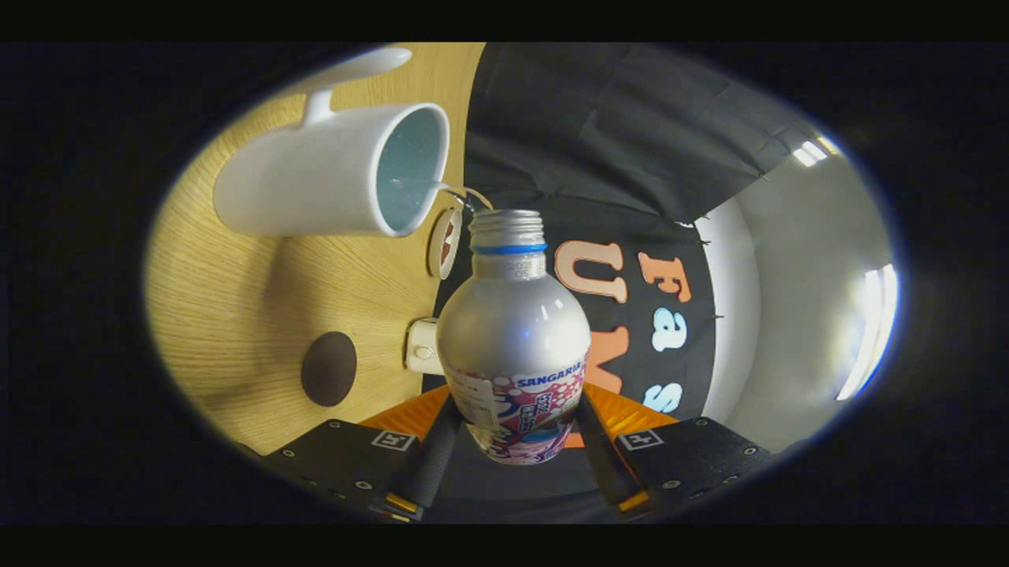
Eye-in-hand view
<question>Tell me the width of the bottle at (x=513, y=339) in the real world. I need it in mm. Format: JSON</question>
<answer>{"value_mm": 62}</answer>
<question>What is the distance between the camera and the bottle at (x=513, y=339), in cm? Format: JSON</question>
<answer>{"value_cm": 8.7}</answer>
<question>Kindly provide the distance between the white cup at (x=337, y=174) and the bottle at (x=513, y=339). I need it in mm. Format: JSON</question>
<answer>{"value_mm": 94}</answer>
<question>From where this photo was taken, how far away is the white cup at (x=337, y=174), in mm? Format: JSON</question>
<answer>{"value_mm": 67}</answer>
